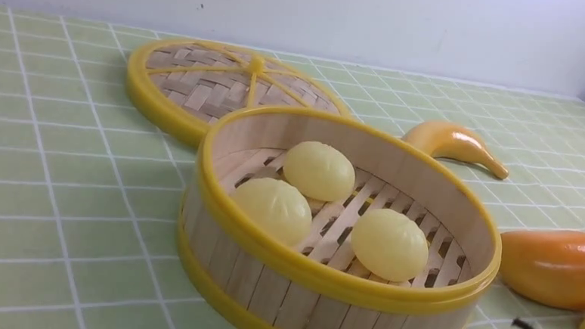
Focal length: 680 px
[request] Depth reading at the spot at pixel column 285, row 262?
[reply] 37.2 cm
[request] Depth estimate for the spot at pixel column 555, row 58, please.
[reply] 105.2 cm
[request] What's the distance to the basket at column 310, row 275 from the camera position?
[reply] 37.0 cm
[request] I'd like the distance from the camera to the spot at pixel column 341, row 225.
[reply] 48.8 cm
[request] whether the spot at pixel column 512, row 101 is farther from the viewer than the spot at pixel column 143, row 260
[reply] yes
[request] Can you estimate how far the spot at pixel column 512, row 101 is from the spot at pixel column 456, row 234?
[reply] 56.4 cm
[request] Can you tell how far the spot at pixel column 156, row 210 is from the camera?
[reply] 47.4 cm
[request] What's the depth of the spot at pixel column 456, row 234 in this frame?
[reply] 51.9 cm
